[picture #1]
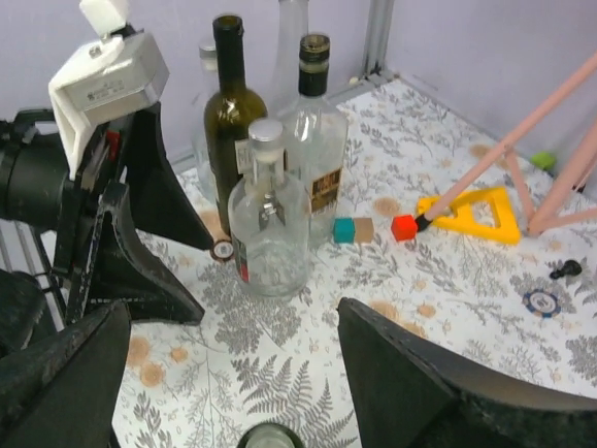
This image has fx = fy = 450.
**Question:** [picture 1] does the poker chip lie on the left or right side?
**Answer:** right

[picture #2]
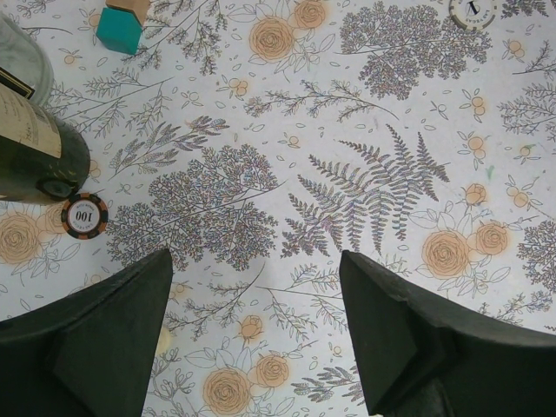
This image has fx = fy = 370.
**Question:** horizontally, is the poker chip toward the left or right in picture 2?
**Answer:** left

